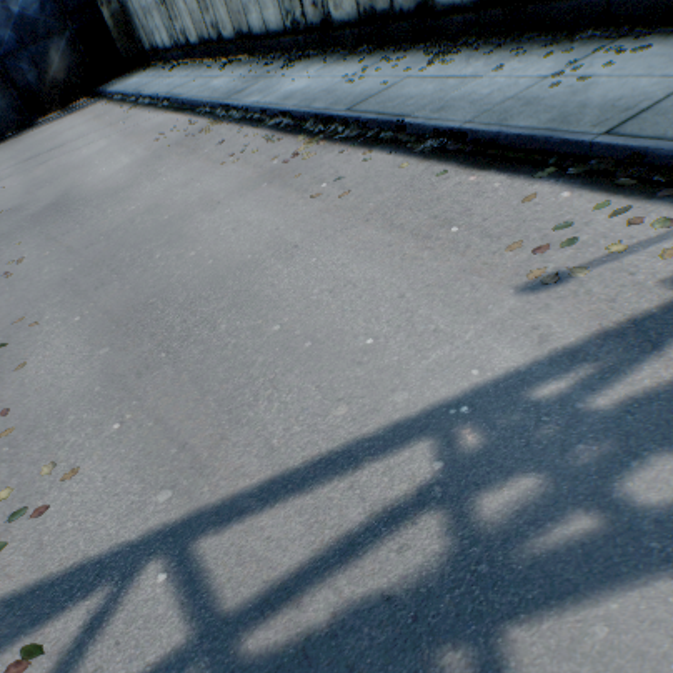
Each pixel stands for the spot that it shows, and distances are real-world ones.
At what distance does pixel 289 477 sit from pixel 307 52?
14276mm

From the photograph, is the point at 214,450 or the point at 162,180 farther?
the point at 162,180

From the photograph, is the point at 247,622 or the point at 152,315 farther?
the point at 152,315

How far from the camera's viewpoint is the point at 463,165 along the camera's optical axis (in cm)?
679

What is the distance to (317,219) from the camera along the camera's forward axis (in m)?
6.80

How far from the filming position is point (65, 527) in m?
3.58

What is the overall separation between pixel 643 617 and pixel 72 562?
10.8ft

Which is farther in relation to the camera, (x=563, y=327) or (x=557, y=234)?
(x=557, y=234)

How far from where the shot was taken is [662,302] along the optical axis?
3.93 metres

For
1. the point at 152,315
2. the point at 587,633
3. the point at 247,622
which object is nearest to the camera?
the point at 587,633

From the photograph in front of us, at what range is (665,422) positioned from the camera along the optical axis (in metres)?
3.12

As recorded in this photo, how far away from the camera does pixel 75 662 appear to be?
2.69 meters

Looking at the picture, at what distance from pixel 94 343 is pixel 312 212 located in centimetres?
314

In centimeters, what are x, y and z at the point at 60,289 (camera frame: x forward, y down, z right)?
(750, -67, -401)

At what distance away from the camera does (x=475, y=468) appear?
3.15 m

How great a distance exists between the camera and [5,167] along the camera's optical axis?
730 inches

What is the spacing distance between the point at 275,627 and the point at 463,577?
1.01 meters

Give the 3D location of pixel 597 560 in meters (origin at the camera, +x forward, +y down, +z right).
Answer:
(2.55, 1.08, 1.23)

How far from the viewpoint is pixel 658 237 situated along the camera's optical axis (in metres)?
4.56

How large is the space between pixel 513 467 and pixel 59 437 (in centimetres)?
381

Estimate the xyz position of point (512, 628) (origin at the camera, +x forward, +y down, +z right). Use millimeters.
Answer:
(2371, 1340, 797)

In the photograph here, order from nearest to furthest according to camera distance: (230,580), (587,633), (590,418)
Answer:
1. (587,633)
2. (230,580)
3. (590,418)

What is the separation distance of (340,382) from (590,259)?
2211 mm
